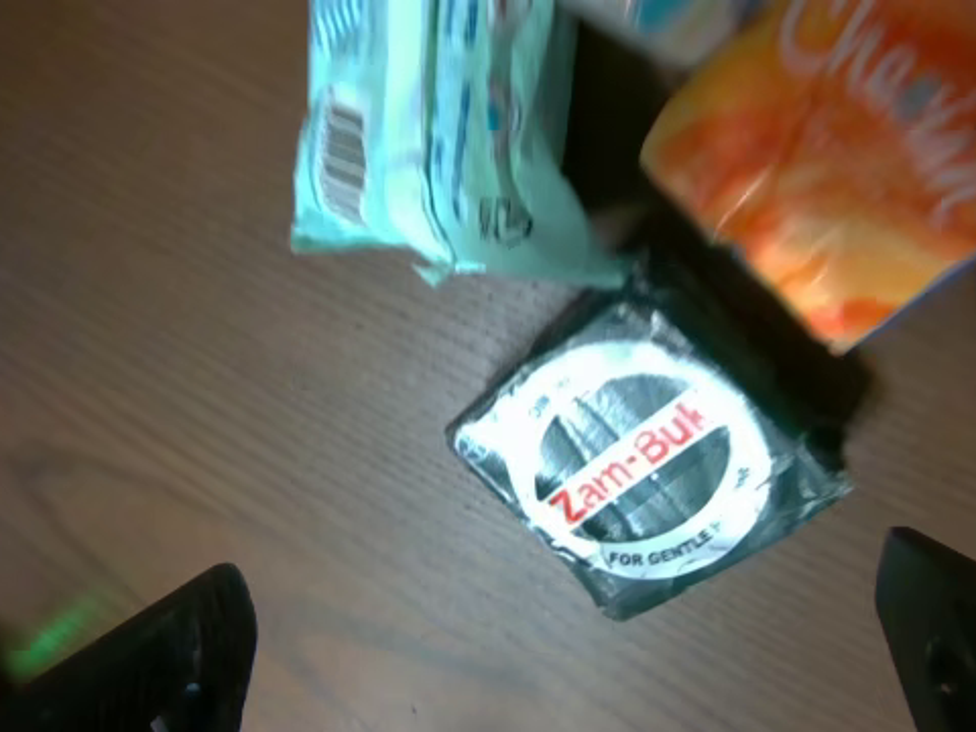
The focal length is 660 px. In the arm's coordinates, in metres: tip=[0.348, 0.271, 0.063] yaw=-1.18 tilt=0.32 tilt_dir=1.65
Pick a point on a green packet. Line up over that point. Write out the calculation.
Green packet: pixel (432, 145)
Where the gripper would land: (615, 456)
Error right in the picture ≈ -0.031 m
Error up in the picture ≈ 0.062 m
Picture right, in the arm's axes = (cos(yaw), sin(yaw)) = (cos(-1.18), sin(-1.18)) = (0.381, -0.925)
Picture up, in the arm's axes = (-sin(yaw), cos(yaw)) = (0.925, 0.381)
Move = error right × picture right + error up × picture up = -0.031 × (0.381, -0.925) + 0.062 × (0.925, 0.381) = (0.046, 0.052) m
Goal = tip + move = (0.348, 0.271) + (0.046, 0.052) = (0.394, 0.323) m
Distance to move = √(0.046² + 0.052²) = 0.069 m
Lined up before moving (within 0.02 m)? 0.069 ≥ 0.02, so no
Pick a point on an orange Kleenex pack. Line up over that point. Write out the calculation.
Orange Kleenex pack: pixel (887, 123)
Where the gripper would land: (615, 456)
Error right in the picture ≈ 0.040 m
Error up in the picture ≈ 0.066 m
Picture right, in the arm's axes = (cos(yaw), sin(yaw)) = (cos(-1.18), sin(-1.18)) = (0.381, -0.925)
Picture up, in the arm's axes = (-sin(yaw), cos(yaw)) = (0.925, 0.381)
Move = error right × picture right + error up × picture up = 0.040 × (0.381, -0.925) + 0.066 × (0.925, 0.381) = (0.076, -0.012) m
Goal = tip + move = (0.348, 0.271) + (0.076, -0.012) = (0.424, 0.259) m
Distance to move = √(0.076² + (-0.012)²) = 0.077 m
Lined up before moving (within 0.02 m)? 0.077 ≥ 0.02, so no
